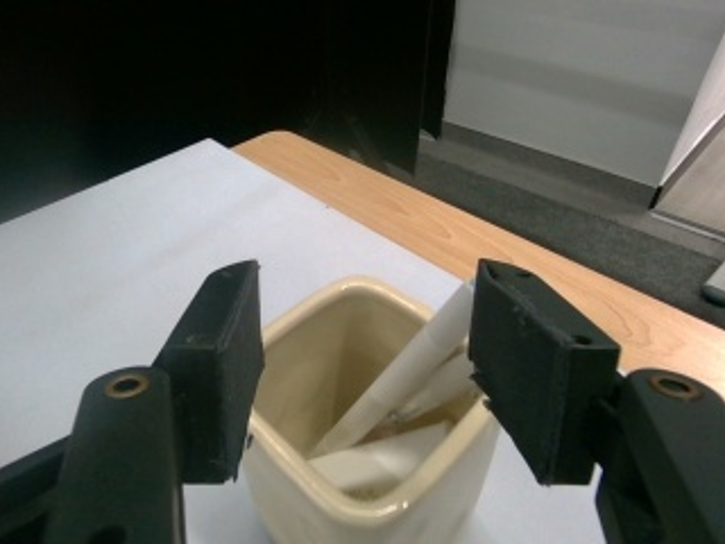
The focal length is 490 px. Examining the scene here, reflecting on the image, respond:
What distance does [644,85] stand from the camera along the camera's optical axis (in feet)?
4.497

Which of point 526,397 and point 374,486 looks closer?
point 526,397

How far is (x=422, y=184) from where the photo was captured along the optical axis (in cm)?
166.7

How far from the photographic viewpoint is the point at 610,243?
1428mm

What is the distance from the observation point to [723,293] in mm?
1232

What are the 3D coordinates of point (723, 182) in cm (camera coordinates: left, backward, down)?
(-113.8, -164.5, -28.4)

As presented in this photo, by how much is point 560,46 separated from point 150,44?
3.833 feet

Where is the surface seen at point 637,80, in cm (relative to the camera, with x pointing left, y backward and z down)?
(-73.3, -137.4, -51.4)

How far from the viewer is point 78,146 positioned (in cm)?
72.2

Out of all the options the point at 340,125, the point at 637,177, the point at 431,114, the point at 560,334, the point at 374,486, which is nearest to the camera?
the point at 560,334

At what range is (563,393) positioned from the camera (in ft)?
0.247

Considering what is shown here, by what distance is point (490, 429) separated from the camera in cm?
16.2

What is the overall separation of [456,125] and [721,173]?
862 millimetres

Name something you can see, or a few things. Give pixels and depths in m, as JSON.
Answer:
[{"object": "white sticks", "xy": [404, 375], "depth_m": 0.183}]

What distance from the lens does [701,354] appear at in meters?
0.337

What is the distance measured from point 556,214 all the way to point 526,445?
61.55 inches

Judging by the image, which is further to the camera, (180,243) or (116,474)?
(180,243)

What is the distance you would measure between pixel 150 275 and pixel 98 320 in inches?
2.08
